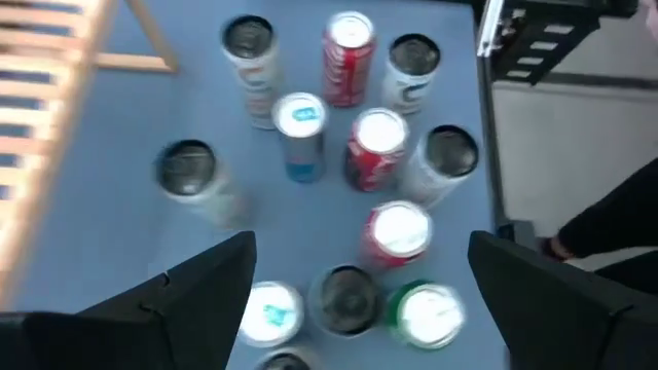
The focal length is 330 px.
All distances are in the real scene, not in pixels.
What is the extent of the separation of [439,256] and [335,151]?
20.0 centimetres

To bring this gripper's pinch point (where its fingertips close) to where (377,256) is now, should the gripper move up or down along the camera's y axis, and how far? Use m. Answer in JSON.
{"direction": "down", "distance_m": 0.049}

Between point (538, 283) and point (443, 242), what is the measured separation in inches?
15.02

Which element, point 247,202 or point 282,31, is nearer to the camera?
point 247,202

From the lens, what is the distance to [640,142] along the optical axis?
1467 millimetres

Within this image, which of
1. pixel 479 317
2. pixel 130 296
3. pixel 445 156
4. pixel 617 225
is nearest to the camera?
pixel 130 296

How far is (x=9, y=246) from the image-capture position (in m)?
0.244

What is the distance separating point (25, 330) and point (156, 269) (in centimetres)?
42.1

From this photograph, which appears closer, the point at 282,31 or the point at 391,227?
the point at 391,227

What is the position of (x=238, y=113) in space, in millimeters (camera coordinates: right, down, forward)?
(-138, -110, 488)

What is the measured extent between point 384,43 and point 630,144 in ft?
5.050

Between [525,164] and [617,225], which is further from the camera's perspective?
[525,164]

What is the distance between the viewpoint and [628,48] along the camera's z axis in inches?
65.35

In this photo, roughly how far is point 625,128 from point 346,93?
167.6 cm

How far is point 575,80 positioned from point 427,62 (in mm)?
1657

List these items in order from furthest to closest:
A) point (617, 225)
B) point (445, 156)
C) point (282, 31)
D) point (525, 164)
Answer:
1. point (525, 164)
2. point (617, 225)
3. point (282, 31)
4. point (445, 156)

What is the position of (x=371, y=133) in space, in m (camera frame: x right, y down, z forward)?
(0.042, -0.059, 0.355)

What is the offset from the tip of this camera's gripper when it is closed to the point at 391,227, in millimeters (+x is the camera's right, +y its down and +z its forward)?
(46, 19, 210)

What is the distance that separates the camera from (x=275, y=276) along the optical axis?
1.352ft

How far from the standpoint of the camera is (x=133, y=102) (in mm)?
483

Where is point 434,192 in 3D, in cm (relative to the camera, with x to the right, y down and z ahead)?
(10.5, 0.4, 34.3)

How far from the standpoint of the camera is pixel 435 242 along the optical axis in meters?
0.439

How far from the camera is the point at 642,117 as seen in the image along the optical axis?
1.515 meters

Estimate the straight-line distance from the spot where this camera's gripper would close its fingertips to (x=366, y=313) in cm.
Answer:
17.0

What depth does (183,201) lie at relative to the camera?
29.1cm

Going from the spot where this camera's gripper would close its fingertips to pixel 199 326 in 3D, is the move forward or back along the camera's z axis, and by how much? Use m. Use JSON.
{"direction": "back", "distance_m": 0.039}

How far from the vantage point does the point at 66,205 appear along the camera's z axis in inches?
16.70
